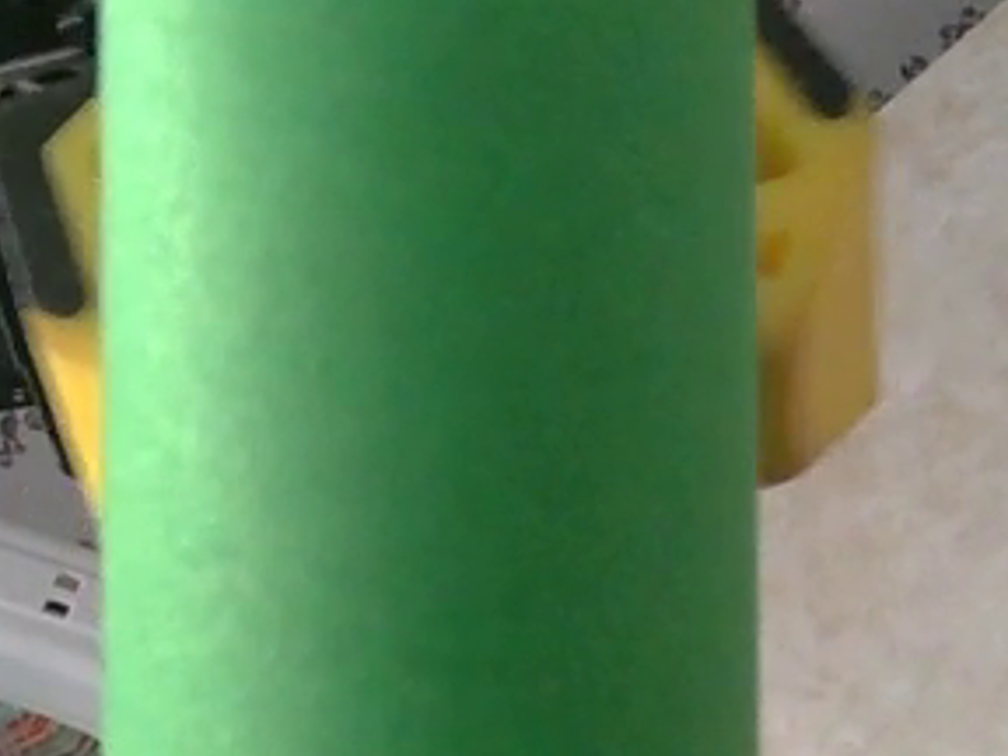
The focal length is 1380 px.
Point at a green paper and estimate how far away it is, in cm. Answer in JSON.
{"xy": [432, 64], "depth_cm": 5.1}
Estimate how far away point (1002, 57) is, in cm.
60.5
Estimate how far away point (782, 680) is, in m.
0.50
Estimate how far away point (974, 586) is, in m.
0.46
